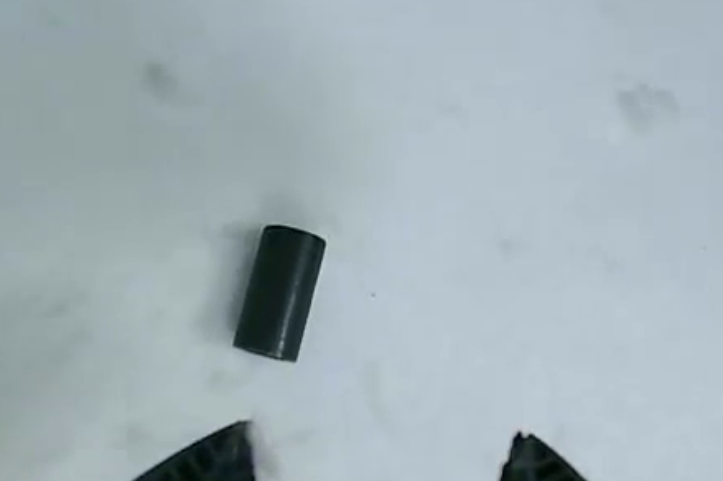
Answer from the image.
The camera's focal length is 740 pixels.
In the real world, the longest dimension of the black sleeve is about 3cm.
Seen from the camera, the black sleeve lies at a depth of 19cm.
